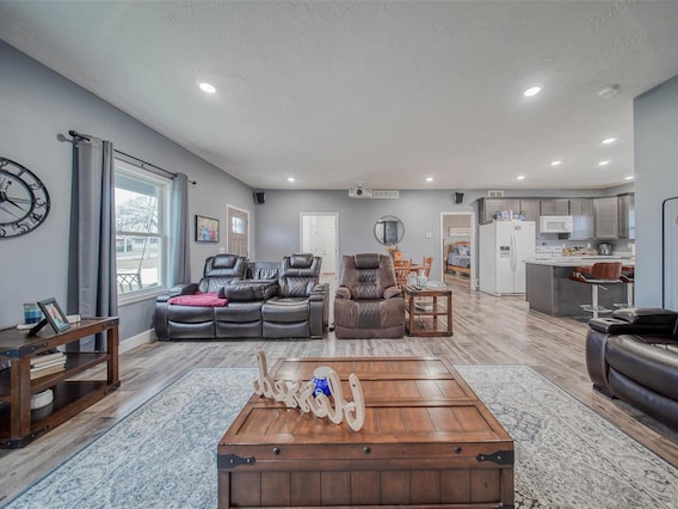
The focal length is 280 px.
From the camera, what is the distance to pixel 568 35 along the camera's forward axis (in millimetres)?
1929

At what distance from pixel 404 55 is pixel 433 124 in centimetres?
141

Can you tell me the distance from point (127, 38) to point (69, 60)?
0.70 metres

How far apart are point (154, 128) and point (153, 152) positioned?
29 cm

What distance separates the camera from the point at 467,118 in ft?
10.6

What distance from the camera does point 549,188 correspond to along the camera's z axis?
6856mm

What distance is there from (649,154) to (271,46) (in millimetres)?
3619

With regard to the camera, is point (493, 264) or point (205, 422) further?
point (493, 264)

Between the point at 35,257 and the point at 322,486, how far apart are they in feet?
9.35

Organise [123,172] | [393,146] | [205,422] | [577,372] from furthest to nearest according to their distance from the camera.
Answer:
[393,146]
[123,172]
[577,372]
[205,422]

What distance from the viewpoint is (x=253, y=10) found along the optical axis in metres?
1.82

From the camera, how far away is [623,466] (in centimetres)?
138

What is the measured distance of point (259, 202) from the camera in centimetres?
735

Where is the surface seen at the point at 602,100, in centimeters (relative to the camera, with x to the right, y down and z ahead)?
(276, -160, 281)

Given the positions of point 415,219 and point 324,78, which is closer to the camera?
point 324,78

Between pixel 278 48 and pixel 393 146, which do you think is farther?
pixel 393 146

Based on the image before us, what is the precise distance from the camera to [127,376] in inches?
105

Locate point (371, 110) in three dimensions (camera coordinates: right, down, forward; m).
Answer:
(0.38, -1.58, 3.11)

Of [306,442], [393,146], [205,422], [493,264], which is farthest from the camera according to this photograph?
[493,264]

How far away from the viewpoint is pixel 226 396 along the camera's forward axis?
225 centimetres

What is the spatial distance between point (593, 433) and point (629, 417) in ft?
1.36

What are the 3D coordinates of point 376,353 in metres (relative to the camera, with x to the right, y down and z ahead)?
(0.43, 1.08, 3.11)

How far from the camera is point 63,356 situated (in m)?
2.13
